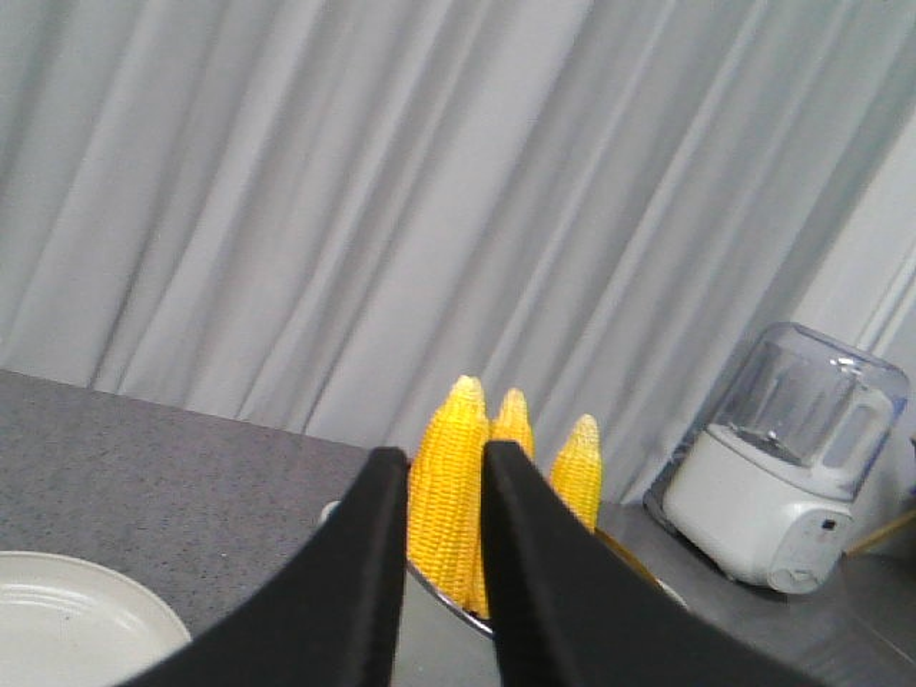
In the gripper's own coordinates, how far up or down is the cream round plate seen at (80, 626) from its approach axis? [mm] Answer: 277 down
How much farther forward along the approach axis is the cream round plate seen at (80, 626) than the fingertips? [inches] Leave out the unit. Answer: 9.8
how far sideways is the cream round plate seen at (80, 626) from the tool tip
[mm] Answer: 224 to the left
